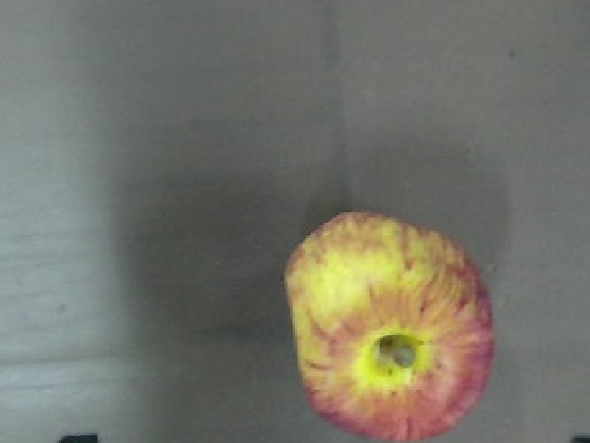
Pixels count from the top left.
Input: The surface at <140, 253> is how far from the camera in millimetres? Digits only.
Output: 288
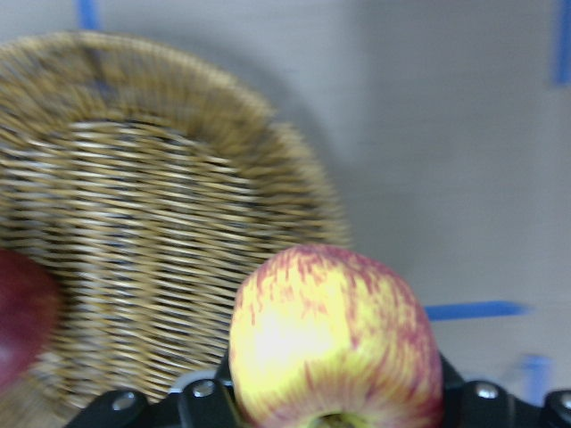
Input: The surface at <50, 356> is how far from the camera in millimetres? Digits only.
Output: 252
